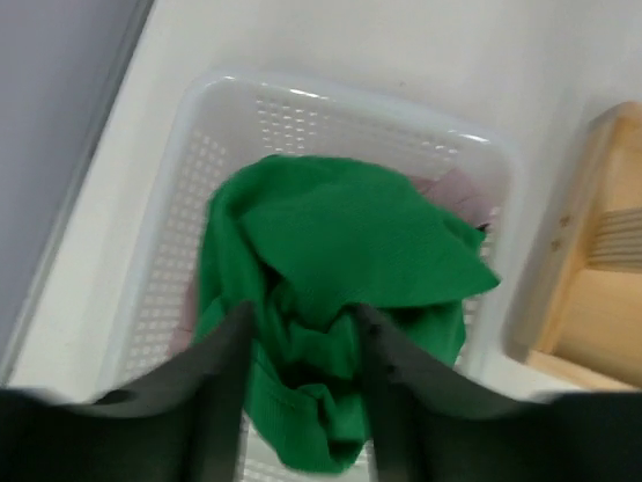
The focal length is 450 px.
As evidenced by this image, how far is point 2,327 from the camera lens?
18.03 inches

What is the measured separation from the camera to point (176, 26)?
1.509 ft

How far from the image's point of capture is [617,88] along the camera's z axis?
431 mm

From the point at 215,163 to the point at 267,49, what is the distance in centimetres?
14.6

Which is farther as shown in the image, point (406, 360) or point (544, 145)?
point (544, 145)

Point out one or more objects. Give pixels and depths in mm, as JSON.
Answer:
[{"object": "white basket", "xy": [174, 217], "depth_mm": 351}]

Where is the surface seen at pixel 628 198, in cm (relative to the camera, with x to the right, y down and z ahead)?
(28.4, -3.9, 41.6)

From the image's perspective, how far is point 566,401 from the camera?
0.034 meters

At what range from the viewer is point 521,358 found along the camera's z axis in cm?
37.9

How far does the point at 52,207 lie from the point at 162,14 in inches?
9.04

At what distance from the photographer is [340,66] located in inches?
17.61

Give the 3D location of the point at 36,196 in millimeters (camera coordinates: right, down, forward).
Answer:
(-289, -45, 451)

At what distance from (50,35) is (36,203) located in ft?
0.531

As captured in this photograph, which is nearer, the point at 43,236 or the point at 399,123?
the point at 399,123

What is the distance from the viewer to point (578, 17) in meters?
0.439

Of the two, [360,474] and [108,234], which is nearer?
[360,474]

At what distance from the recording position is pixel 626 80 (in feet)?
1.414

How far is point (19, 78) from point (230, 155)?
191mm
